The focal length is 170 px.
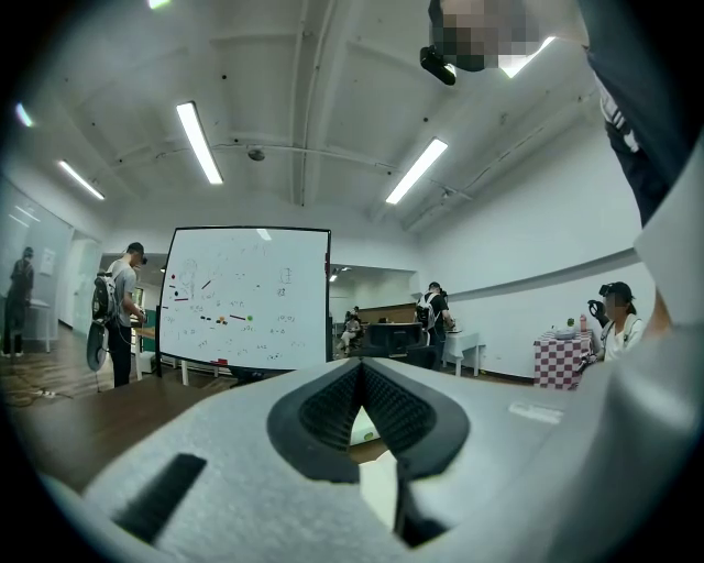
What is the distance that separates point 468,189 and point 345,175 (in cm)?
213.2

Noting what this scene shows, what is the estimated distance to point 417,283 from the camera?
12.088 feet

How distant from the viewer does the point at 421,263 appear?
146.86 inches

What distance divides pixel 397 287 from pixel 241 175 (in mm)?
4632

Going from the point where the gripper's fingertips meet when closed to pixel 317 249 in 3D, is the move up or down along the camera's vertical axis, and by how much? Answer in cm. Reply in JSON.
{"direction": "up", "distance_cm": 24.7}

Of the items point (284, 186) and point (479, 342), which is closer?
point (479, 342)

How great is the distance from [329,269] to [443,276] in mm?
2828

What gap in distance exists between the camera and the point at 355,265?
3.303 metres

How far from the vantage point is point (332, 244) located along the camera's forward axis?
3.249 meters

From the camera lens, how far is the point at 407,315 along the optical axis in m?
4.334

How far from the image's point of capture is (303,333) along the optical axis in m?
0.908

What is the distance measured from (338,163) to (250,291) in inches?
98.71

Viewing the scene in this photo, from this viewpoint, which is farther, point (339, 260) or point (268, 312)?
point (339, 260)

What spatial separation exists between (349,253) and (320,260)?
2329 millimetres

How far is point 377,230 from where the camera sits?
3606mm

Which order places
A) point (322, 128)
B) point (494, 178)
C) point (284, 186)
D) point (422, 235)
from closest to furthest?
point (322, 128)
point (494, 178)
point (284, 186)
point (422, 235)

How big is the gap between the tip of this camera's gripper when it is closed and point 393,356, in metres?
0.778

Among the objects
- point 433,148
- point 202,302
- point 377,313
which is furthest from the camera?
point 377,313

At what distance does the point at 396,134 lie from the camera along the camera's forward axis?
182.9 centimetres

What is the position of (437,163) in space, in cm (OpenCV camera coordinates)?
(125.5, -179.8, 210.9)

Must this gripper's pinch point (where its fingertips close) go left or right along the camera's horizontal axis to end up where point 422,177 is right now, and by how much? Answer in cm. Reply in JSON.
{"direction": "right", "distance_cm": 96.5}

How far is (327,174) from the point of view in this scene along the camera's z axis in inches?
102.98

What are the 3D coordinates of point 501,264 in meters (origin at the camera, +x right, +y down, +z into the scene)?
(2.171, -0.222, 2.017)

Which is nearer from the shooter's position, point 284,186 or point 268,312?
point 268,312

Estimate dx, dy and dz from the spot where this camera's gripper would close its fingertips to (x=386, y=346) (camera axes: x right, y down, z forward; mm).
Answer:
(152, 302, 715)

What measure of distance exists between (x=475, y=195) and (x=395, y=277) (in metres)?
3.078

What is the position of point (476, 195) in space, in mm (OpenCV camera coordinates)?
(2110, -1473, 2340)
